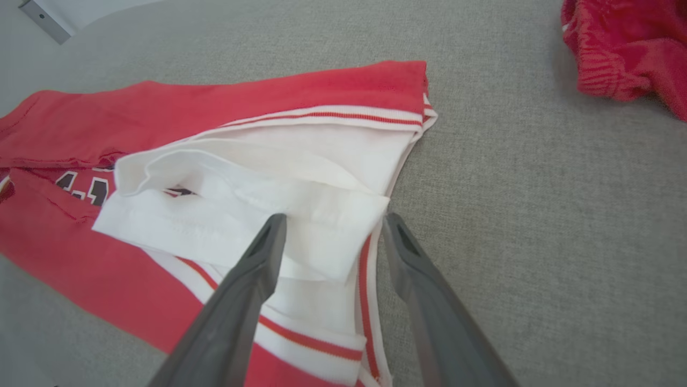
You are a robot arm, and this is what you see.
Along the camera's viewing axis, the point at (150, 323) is fourteen centimetres out.
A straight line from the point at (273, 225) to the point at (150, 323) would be eleven centimetres long.
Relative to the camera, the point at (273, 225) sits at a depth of ten centimetres.
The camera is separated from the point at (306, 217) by eleven centimetres.
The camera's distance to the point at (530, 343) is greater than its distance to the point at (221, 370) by four centimetres.
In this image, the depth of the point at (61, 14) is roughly seventy centimetres.
